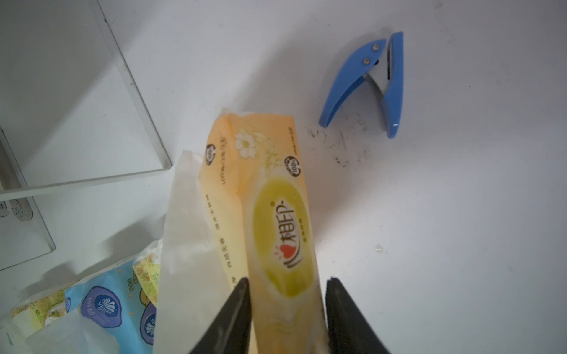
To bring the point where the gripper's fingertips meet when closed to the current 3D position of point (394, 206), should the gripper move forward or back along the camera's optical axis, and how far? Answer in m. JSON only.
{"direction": "forward", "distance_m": 0.059}

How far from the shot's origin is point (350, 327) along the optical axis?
66 mm

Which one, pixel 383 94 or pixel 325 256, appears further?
pixel 325 256

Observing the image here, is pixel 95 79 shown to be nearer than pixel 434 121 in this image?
No

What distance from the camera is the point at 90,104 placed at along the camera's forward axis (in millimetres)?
243

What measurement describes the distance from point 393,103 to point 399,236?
0.10 metres

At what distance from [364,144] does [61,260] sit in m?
0.47

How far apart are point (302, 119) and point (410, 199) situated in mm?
102

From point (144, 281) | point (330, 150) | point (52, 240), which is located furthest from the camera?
point (52, 240)

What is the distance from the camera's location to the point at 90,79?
23.7cm

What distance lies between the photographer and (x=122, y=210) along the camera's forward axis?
25.1 cm

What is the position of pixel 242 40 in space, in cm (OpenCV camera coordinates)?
(-3.8, -11.0, 17.3)

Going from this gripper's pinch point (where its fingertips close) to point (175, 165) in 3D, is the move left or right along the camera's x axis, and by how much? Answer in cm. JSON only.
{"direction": "left", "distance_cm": 12.0}

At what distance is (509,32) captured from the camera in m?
0.12

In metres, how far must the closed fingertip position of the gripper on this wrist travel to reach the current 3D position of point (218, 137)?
0.08

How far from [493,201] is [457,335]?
0.334 ft

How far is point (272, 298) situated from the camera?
0.07 m

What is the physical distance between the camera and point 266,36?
166 mm

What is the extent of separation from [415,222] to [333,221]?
2.42 inches

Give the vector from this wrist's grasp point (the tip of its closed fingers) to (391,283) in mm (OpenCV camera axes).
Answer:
(87, 32, 68)

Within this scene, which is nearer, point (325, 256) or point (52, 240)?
point (325, 256)

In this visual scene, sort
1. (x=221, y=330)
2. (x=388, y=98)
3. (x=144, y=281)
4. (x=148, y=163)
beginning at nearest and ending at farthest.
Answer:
(x=221, y=330) → (x=388, y=98) → (x=144, y=281) → (x=148, y=163)

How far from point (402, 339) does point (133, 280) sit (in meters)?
0.26

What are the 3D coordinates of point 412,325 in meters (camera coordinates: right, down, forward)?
(0.104, 0.115, 0.163)

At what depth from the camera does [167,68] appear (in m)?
0.20

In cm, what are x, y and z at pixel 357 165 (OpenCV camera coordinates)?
(5.7, -0.8, 15.8)

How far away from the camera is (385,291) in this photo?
0.544 feet
